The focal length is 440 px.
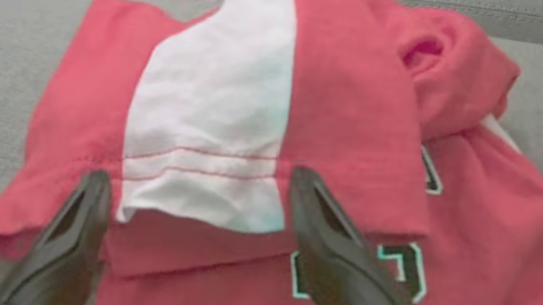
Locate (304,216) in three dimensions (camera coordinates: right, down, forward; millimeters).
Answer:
(6, 13, 93)

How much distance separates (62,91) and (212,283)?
3.14 inches

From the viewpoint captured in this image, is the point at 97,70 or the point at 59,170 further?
the point at 97,70

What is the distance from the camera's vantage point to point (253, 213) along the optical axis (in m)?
0.100

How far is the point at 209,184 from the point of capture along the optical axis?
9.8 centimetres

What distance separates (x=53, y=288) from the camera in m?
0.070

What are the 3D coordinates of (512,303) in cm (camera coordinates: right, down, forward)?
(6.2, 3.9, 12.6)

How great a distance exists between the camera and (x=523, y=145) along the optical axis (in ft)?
0.671

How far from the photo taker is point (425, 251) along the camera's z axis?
0.421ft

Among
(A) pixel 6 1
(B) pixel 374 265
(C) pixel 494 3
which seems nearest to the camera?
(B) pixel 374 265

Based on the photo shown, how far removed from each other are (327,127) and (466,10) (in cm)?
38.4

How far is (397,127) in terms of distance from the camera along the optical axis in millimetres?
114

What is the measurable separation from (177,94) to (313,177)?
3.8 cm

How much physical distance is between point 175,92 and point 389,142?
0.176 feet

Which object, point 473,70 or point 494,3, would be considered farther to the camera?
point 494,3

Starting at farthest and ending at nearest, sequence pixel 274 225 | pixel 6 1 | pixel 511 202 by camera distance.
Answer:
pixel 6 1 > pixel 511 202 > pixel 274 225

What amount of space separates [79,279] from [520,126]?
0.203m

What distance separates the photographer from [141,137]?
0.102m

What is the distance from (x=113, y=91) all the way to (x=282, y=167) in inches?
2.10

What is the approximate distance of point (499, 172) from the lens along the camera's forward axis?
0.138 metres

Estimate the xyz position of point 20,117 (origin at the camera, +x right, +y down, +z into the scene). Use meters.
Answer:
(-0.119, -0.017, 0.192)

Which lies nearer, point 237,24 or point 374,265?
point 374,265

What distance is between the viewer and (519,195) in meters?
0.135
